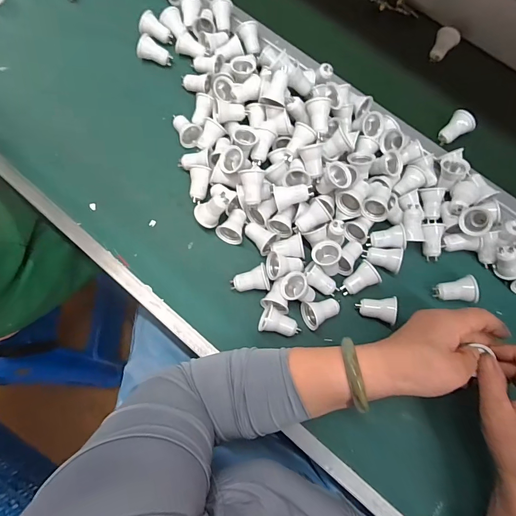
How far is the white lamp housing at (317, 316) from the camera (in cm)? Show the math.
Edge pixels: (300, 310), (340, 310)
True size ≈ 4.7 cm
Size in pixels = 340 − 300 = 40 px
Focal length ≈ 350 px
Distance = focal length × true size / size in pixels = 350 × 4.7 / 40 = 41.1 cm
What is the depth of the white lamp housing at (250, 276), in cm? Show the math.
Edge pixels: (230, 281), (269, 281)
True size ≈ 4.7 cm
Size in pixels = 269 − 230 = 39 px
Distance = focal length × true size / size in pixels = 350 × 4.7 / 39 = 42.2 cm
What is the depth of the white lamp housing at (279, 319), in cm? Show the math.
Edge pixels: (258, 322), (300, 329)
True size ≈ 5.0 cm
Size in pixels = √((300 − 258)² + (329 − 322)²) = 43 px
Distance = focal length × true size / size in pixels = 350 × 5.0 / 43 = 40.7 cm
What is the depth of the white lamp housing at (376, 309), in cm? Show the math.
Edge pixels: (355, 305), (397, 305)
True size ≈ 5.1 cm
Size in pixels = 397 − 355 = 42 px
Distance = focal length × true size / size in pixels = 350 × 5.1 / 42 = 42.5 cm
